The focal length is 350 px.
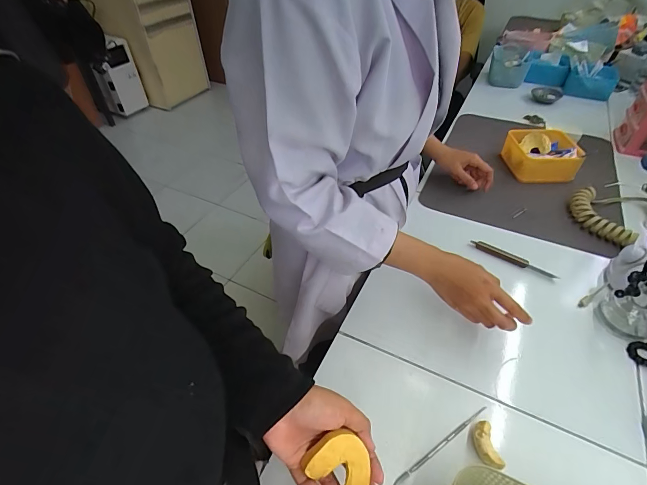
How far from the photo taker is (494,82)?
1122 millimetres

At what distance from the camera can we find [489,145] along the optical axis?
1126mm

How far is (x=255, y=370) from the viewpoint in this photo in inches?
12.68

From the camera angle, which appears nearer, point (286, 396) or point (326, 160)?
point (286, 396)

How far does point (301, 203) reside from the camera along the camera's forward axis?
418 mm

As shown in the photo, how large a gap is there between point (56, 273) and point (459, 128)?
109.8cm

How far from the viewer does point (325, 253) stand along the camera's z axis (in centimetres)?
48.0

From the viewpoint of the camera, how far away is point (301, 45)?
1.156 feet

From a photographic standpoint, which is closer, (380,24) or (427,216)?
(380,24)

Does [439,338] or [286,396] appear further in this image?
[439,338]

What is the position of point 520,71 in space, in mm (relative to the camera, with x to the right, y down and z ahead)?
(641, -554, 1153)

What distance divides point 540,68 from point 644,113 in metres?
0.39

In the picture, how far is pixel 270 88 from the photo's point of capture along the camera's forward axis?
1.243 feet

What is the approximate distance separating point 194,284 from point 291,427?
16.1 cm

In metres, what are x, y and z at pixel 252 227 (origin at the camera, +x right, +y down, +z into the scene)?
(-0.364, -0.078, 1.819)

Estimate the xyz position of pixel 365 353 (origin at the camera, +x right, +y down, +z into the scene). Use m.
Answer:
(0.062, 0.161, 0.518)

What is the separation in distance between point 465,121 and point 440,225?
0.53 metres

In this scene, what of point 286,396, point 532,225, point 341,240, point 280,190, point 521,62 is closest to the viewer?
point 286,396

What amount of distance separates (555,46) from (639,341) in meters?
1.18

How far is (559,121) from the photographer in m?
1.13

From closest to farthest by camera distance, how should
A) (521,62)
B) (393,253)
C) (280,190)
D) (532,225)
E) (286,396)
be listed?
(286,396) → (280,190) → (393,253) → (532,225) → (521,62)

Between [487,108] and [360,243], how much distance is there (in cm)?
94.1

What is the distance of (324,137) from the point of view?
395mm
